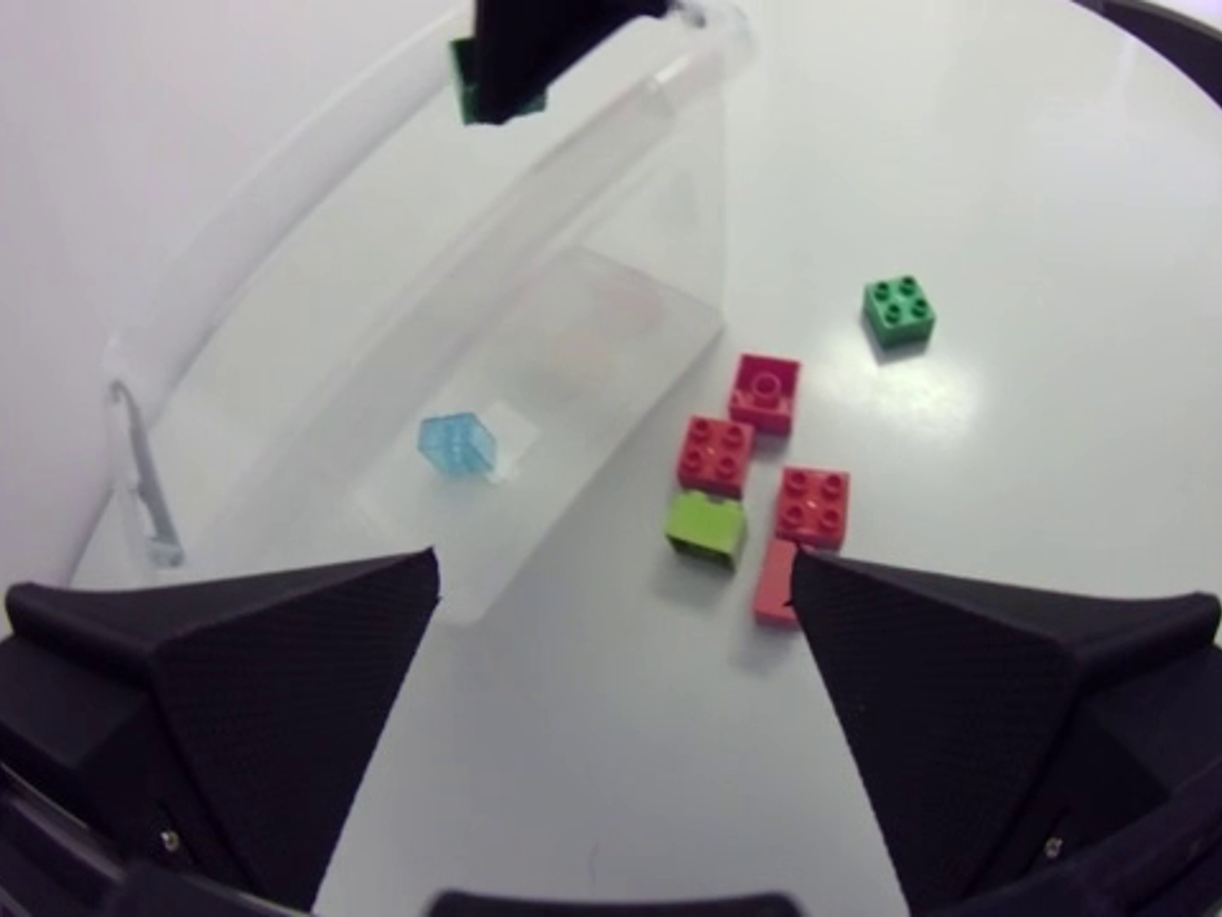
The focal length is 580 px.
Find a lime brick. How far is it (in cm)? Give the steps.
Location: (709, 531)
Edges: (669, 517), (745, 536)
Size in the image = sqrt((745 - 669)^2 + (536 - 517)^2) = 78 px
Physical size: about 3.4 cm
Depth = focal length * physical size / size in the image = 580 * 3.4 / 78 = 25.3 cm
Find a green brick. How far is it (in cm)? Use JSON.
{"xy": [899, 312], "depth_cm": 27.4}
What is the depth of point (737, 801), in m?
0.206
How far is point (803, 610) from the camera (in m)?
0.096
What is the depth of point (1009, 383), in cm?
25.9
